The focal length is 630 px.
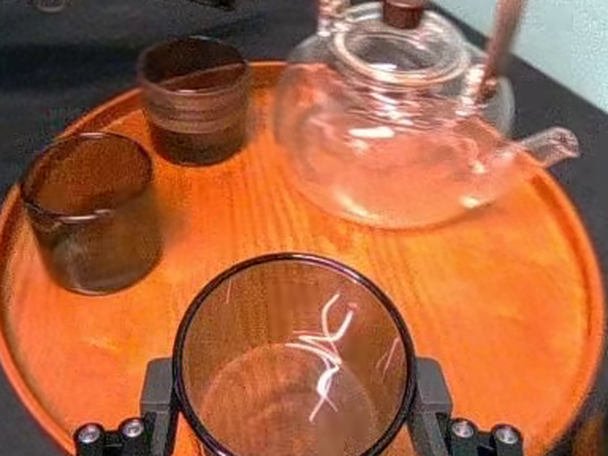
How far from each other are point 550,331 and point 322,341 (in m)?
0.17

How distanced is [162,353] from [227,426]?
0.392 feet

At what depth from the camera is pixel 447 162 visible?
0.34 m

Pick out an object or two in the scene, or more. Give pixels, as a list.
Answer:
- glass [293, 374]

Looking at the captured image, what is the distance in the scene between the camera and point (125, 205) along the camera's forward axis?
0.963ft

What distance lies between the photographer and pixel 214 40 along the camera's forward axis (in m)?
0.41

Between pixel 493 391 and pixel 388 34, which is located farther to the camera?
pixel 388 34

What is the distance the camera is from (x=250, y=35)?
1.752ft

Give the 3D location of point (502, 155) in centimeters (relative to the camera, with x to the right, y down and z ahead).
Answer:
(10.4, -3.8, 33.2)

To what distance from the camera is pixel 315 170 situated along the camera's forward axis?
35.9cm

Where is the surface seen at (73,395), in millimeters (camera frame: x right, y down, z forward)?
(-106, 77, 286)

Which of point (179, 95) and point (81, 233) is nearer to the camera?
point (81, 233)

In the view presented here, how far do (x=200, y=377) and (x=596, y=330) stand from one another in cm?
22.0

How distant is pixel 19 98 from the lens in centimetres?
45.2

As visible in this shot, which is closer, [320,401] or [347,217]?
[320,401]

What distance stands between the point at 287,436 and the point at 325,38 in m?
0.25

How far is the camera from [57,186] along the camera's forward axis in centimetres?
33.3

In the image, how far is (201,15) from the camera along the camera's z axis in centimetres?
55.5
